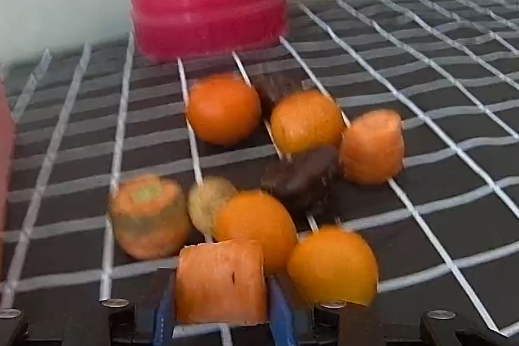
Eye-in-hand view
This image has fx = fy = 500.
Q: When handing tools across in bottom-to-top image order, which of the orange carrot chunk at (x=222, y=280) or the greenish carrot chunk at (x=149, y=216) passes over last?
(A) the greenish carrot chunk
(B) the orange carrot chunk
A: A
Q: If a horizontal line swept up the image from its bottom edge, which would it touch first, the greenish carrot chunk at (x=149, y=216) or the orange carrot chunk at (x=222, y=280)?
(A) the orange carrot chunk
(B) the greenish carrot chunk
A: A
